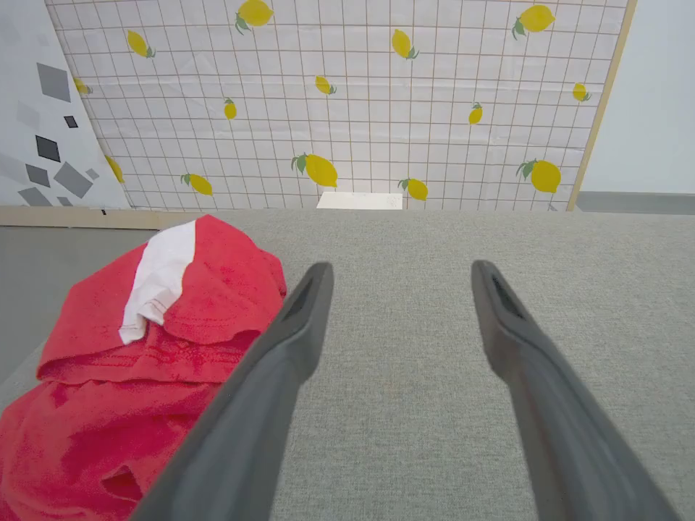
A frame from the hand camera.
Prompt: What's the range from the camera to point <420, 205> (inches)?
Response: Looks like 39.2in.

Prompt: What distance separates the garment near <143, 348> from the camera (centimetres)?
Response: 22.7cm, roughly.

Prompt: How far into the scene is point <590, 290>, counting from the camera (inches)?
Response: Depth: 12.0in.

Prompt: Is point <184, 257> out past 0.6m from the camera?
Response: Nope

